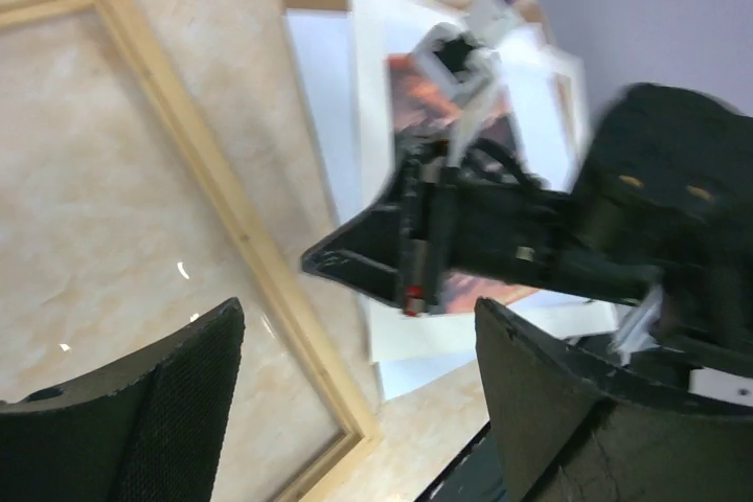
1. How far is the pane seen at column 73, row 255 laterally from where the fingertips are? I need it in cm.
left: 19.1 cm
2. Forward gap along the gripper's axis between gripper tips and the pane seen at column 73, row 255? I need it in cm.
10.9 cm
